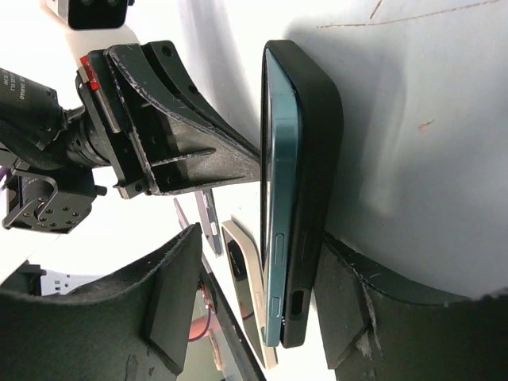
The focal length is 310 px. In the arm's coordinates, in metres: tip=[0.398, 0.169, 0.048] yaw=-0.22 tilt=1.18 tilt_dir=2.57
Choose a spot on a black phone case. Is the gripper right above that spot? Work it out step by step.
Black phone case: at (313, 159)
Going straight down, the gripper lands at: (308, 212)
Gap right in the picture ≈ 0.040 m
Gap up in the picture ≈ 0.054 m
Picture right, in the arm's axes = (cos(yaw), sin(yaw)) = (cos(-0.22), sin(-0.22)) = (0.976, -0.218)
Picture up, in the arm's axes = (-sin(yaw), cos(yaw)) = (0.218, 0.976)
Move = gap right * picture right + gap up * picture up = 0.040 * (0.976, -0.218) + 0.054 * (0.218, 0.976) = (0.051, 0.044) m
Goal = tip + move = (0.398, 0.169) + (0.051, 0.044) = (0.449, 0.213) m
Distance to move = sqrt(0.051^2 + 0.044^2) = 0.067 m
Lined up (within 0.02 m)? 0.067 >= 0.02, so no
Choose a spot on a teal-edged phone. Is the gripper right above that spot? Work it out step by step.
Teal-edged phone: at (278, 182)
Going straight down, the gripper lands at: (308, 212)
Gap right in the picture ≈ 0.035 m (measured in the arm's xy plane; from this camera angle, the point appears left of the landing spot)
Gap up in the picture ≈ 0.045 m
Picture right, in the arm's axes = (cos(yaw), sin(yaw)) = (cos(-0.22), sin(-0.22)) = (0.976, -0.218)
Picture up, in the arm's axes = (-sin(yaw), cos(yaw)) = (0.218, 0.976)
Move = gap right * picture right + gap up * picture up = 0.035 * (0.976, -0.218) + 0.045 * (0.218, 0.976) = (0.044, 0.036) m
Goal = tip + move = (0.398, 0.169) + (0.044, 0.036) = (0.442, 0.205) m
Distance to move = sqrt(0.044^2 + 0.036^2) = 0.057 m
Lined up (within 0.02 m)? 0.057 >= 0.02, so no
